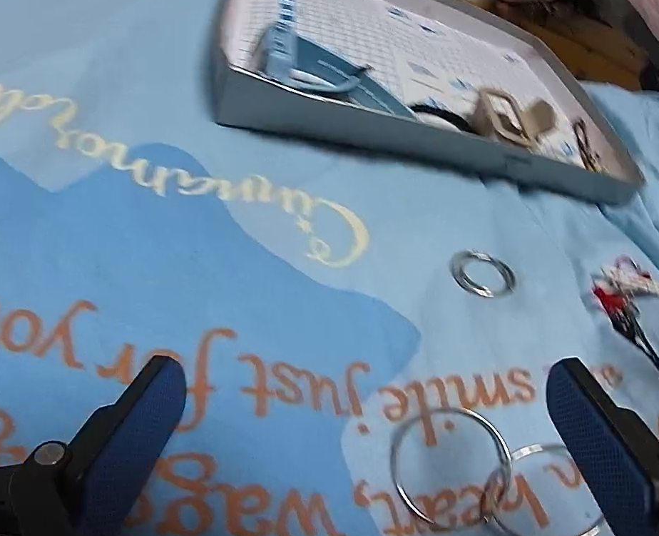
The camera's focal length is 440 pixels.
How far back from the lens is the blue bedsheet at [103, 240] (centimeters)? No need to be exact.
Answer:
Somewhere near 14 centimeters.
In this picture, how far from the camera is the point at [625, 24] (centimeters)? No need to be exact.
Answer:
58 centimeters or so.
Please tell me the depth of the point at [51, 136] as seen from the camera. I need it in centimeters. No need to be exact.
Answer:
Roughly 14 centimeters from the viewpoint.
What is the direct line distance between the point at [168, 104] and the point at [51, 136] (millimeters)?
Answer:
Roughly 74 millimeters.
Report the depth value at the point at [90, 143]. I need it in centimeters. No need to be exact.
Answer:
That's 16 centimeters.
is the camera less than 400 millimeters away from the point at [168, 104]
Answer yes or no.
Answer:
yes
